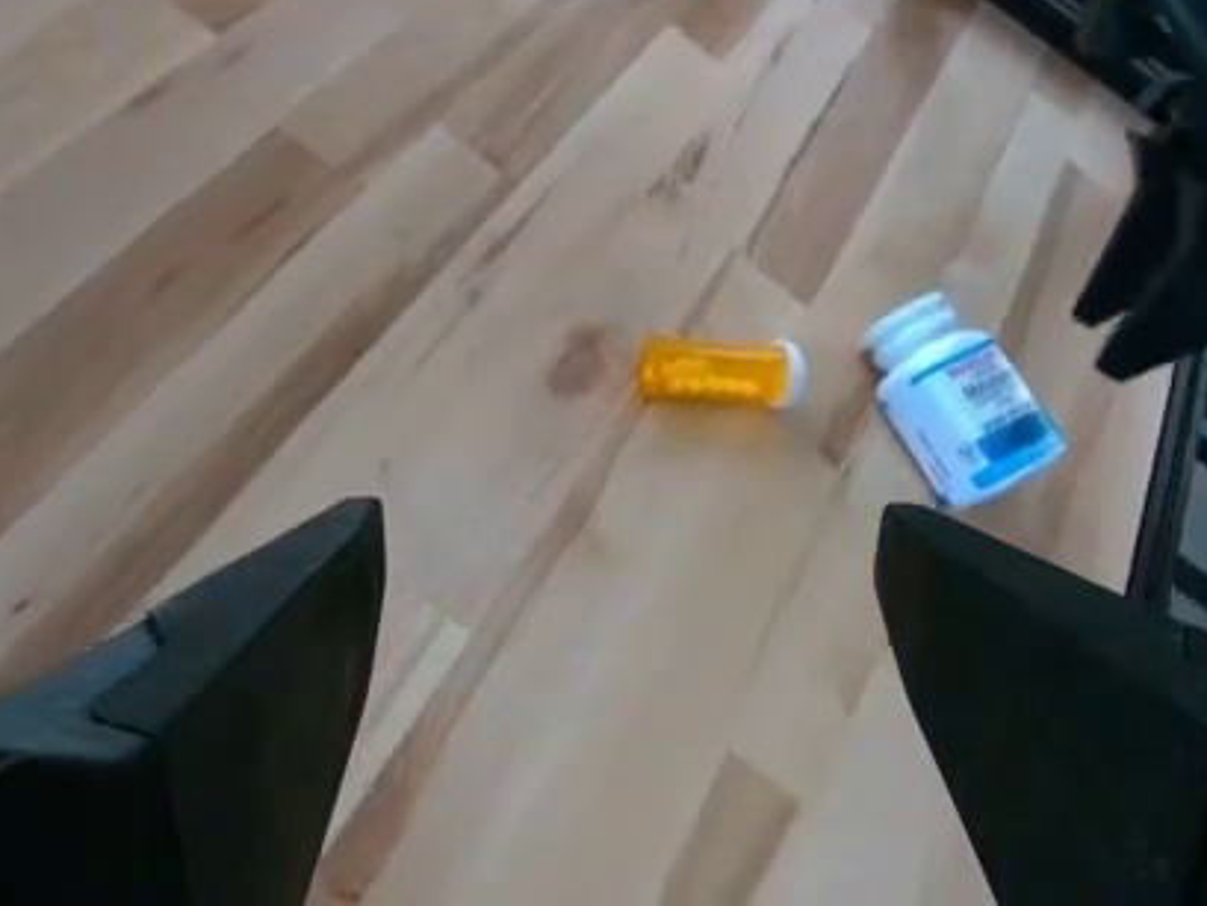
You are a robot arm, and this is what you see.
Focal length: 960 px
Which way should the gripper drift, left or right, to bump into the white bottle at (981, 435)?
Right

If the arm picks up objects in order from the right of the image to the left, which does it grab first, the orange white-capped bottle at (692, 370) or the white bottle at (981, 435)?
The white bottle

